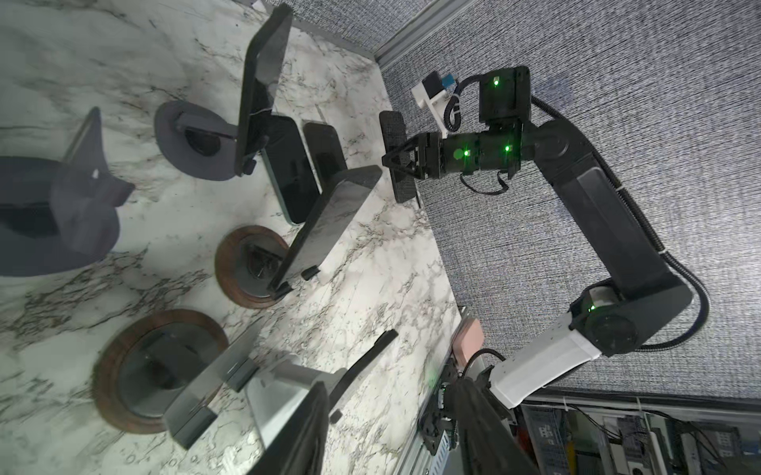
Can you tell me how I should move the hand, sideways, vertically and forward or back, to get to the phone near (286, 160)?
142 millimetres left, 18 millimetres up, 325 millimetres forward
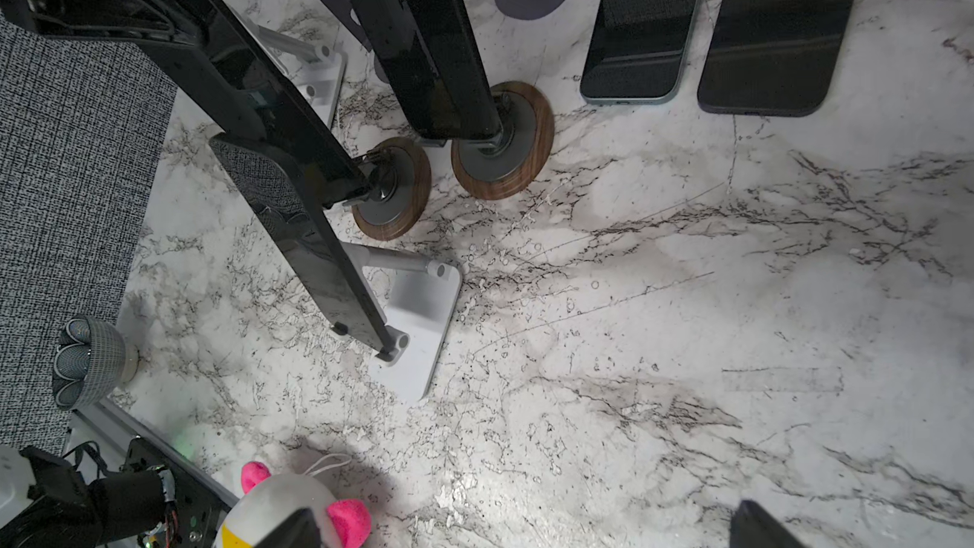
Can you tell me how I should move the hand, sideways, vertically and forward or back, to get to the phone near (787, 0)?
174 millimetres right, 130 millimetres up, 236 millimetres forward
